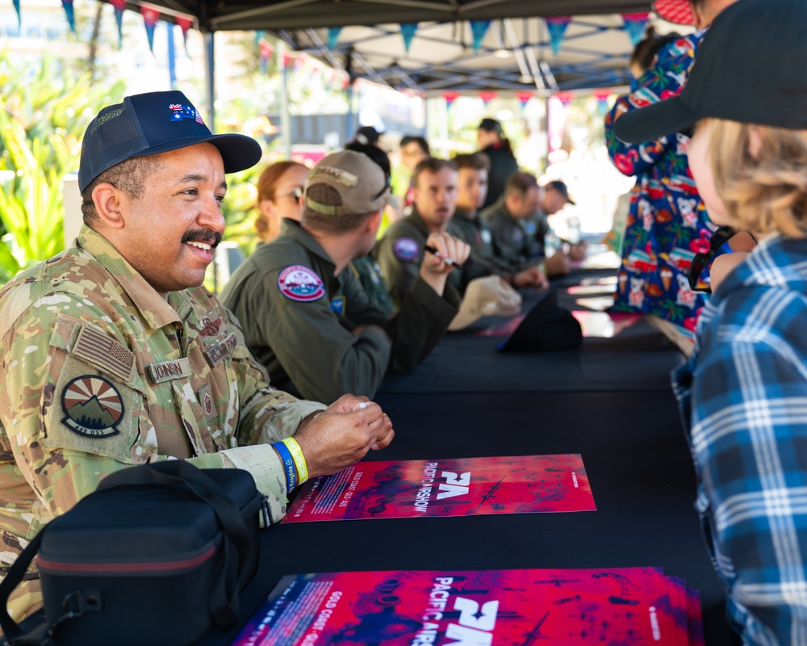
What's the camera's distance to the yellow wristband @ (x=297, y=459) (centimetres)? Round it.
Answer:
198 cm
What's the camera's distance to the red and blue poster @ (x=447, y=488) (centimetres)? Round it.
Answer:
201 cm
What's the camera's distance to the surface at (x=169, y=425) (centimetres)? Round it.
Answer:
196 cm
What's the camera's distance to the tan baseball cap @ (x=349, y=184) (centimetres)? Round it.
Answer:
281 cm
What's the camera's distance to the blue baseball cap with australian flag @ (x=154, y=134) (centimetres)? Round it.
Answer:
198 cm
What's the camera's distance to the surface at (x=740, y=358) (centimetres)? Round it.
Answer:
143 cm
